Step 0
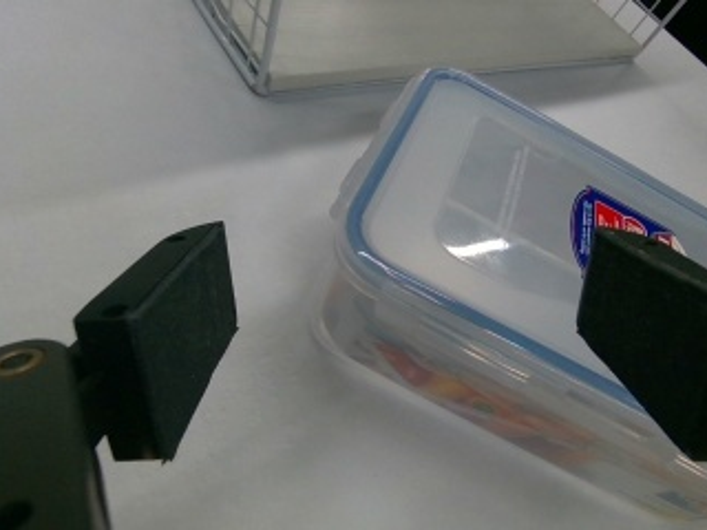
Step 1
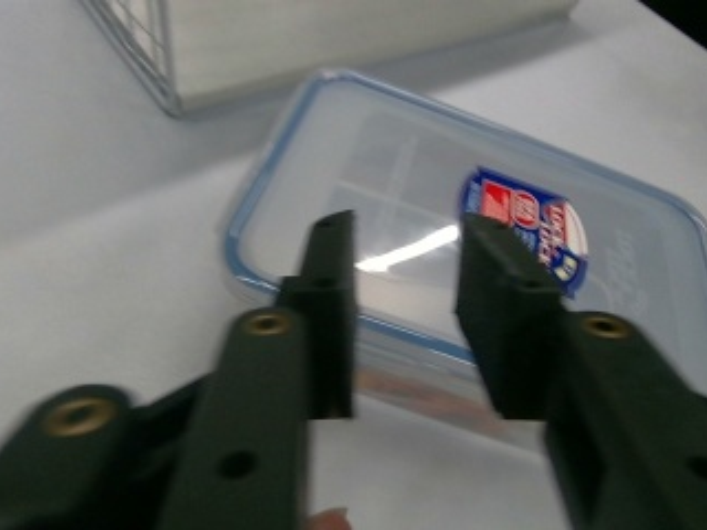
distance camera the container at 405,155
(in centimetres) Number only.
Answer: 19.3
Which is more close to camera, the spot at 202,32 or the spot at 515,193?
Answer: spot at 515,193
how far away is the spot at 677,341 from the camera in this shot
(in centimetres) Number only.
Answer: 17.7
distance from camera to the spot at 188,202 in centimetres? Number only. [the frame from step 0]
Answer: 20.7
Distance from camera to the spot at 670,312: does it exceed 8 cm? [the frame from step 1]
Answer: yes
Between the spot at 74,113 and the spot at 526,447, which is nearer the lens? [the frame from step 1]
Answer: spot at 526,447
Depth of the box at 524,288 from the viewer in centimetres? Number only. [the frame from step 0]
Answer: 15.1
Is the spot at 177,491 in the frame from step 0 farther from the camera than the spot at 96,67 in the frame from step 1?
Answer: no
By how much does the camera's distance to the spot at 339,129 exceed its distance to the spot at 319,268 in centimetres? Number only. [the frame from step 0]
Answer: 5.6
